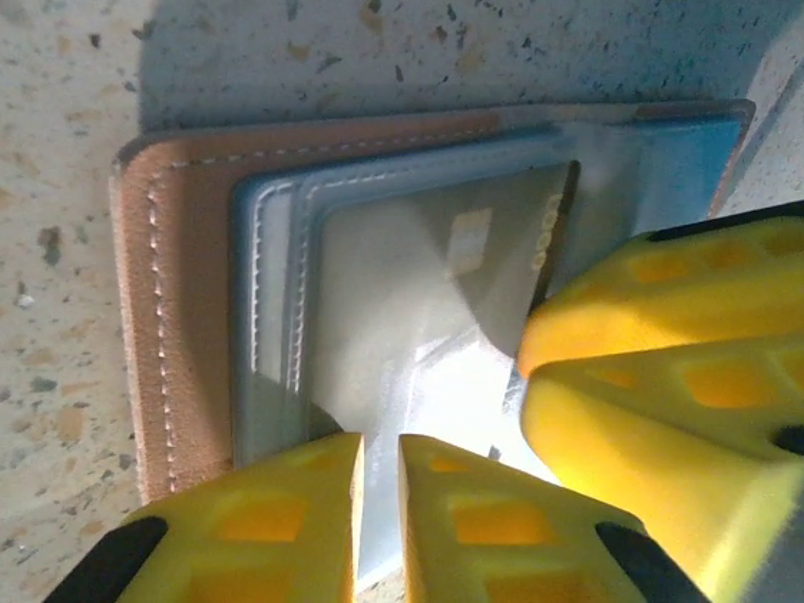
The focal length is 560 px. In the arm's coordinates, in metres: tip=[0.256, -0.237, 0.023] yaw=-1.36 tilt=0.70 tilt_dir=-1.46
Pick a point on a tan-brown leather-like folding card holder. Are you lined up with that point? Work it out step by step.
Tan-brown leather-like folding card holder: at (174, 181)
Going straight down, the gripper lands at: (368, 451)
Gap right in the picture ~ -0.022 m
Gap up in the picture ~ 0.054 m
Picture right, in the arm's axes = (cos(yaw), sin(yaw)) = (cos(-1.36), sin(-1.36)) = (0.209, -0.978)
Picture up, in the arm's axes = (-sin(yaw), cos(yaw)) = (0.978, 0.209)
Move = gap right * picture right + gap up * picture up = -0.022 * (0.209, -0.978) + 0.054 * (0.978, 0.209) = (0.048, 0.033) m
New position = tip + move = (0.256, -0.237) + (0.048, 0.033) = (0.304, -0.204) m
Length of the move = sqrt(0.048**2 + 0.033**2) = 0.058 m
Lined up (within 0.02 m)? 0.058 >= 0.02, so no
